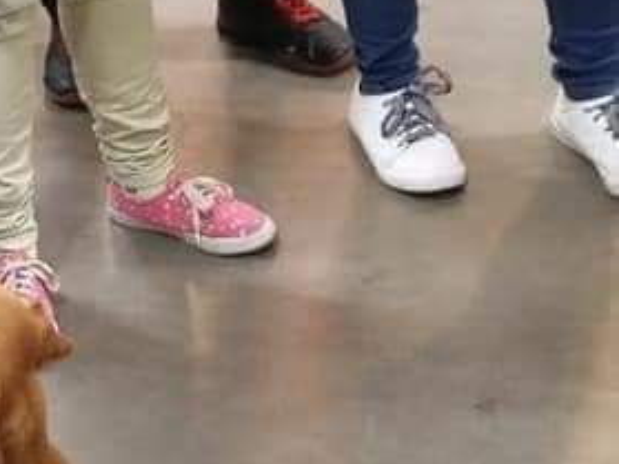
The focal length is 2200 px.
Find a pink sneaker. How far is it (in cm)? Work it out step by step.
Pixel: (196, 216)
Opposite edges: (107, 200), (276, 232)
Apparent size = √((276 − 107)² + (232 − 200)²) = 172 px
Physical size ≈ 19.2 cm
Depth = focal length × physical size / apparent size = 2200 × 19.2 / 172 = 245.6 cm
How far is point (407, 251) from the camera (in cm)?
244.9
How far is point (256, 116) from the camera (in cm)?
271.8
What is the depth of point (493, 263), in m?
2.41
